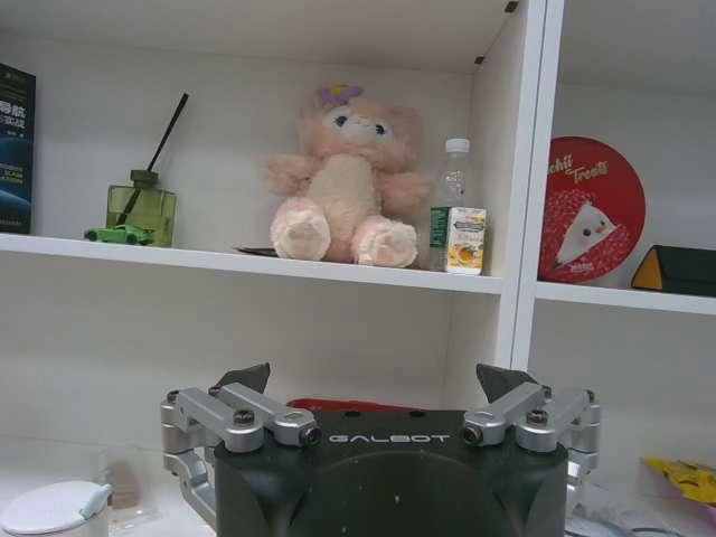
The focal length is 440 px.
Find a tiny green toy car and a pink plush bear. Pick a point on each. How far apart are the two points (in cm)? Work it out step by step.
Tiny green toy car: pixel (123, 234), depth ≈ 50.6 cm
Pink plush bear: pixel (351, 179), depth ≈ 59.7 cm
Offset across the image ≈ 27.7 cm
Depth offset = 59.7 - 50.6 = 9.1 cm
Distance = √(offset across the image² + depth offset²) = √(27.7² + 9.1²) = 29.2 cm
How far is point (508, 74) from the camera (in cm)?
52.6
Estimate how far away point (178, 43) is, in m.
0.676
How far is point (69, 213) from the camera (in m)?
0.714
